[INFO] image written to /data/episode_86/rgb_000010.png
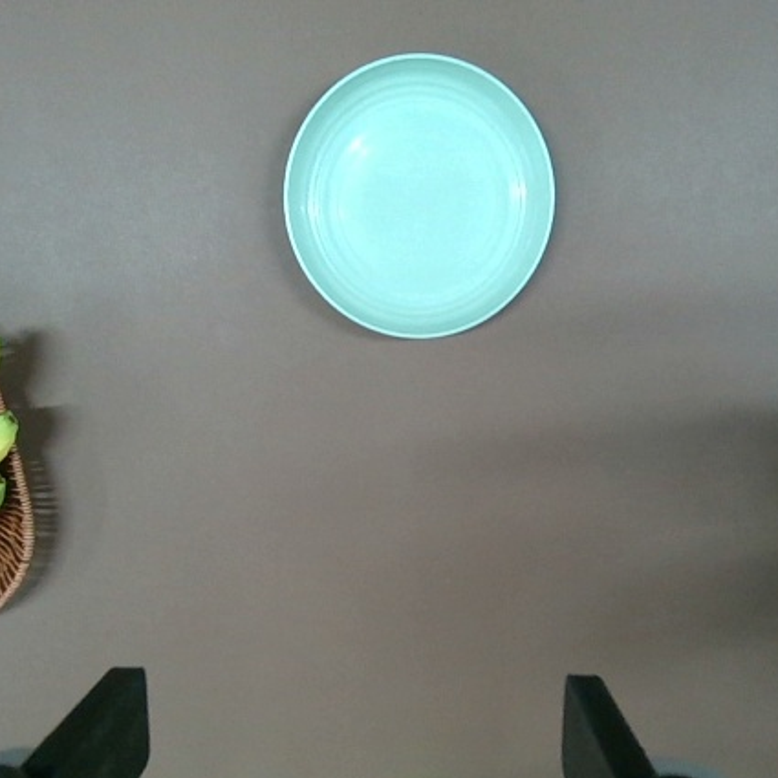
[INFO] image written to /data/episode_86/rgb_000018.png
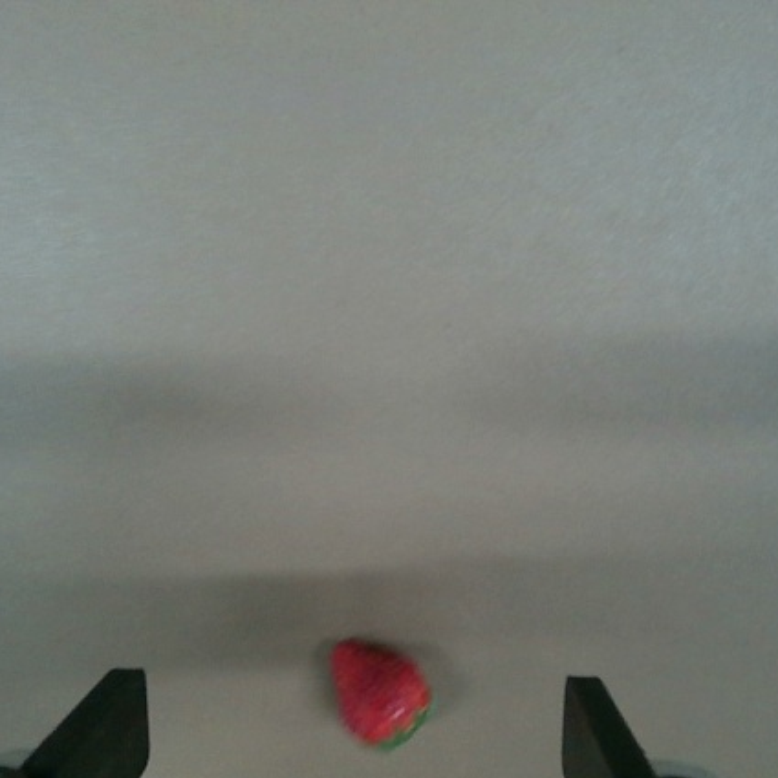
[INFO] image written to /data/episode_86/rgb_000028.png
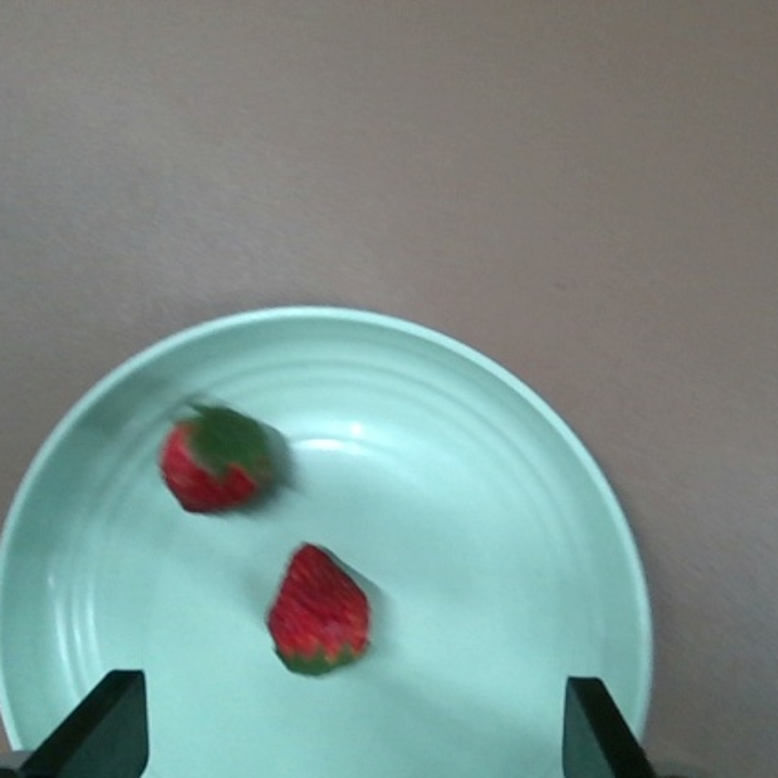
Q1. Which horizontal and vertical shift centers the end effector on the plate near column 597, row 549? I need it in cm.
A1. right: 6.8cm / up: 2.8cm

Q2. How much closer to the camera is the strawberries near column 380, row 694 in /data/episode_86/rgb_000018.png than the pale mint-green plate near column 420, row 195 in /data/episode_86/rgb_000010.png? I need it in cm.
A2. 30.6cm

